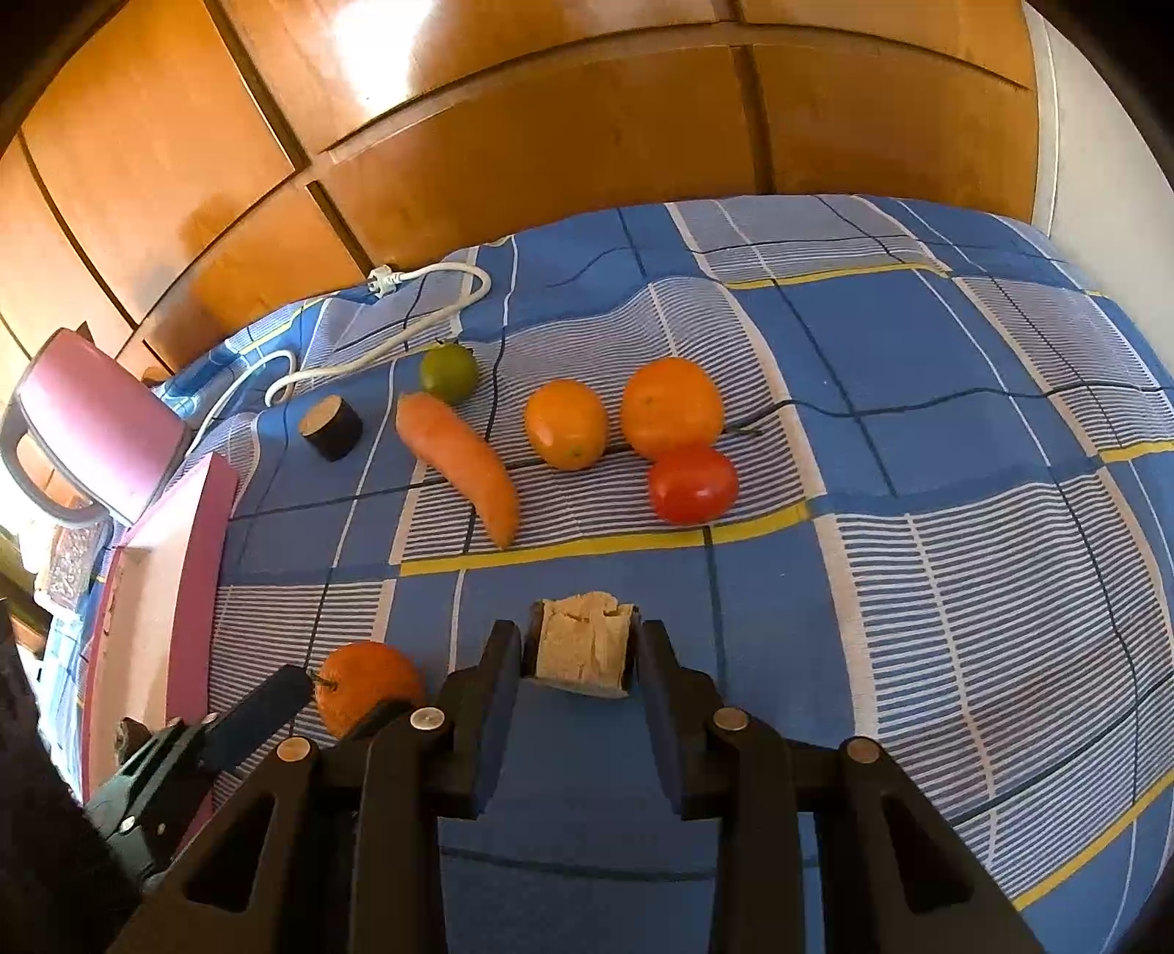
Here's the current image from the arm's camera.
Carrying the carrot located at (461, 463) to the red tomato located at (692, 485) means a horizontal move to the right in the frame.
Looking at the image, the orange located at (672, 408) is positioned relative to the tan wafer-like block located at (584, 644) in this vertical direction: up.
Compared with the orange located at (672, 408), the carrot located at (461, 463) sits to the left in the photo.
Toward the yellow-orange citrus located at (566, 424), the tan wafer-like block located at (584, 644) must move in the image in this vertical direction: up.
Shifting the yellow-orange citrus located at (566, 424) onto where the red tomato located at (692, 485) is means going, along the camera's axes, 4.2 cm to the right, 2.4 cm down and 2.4 cm back.
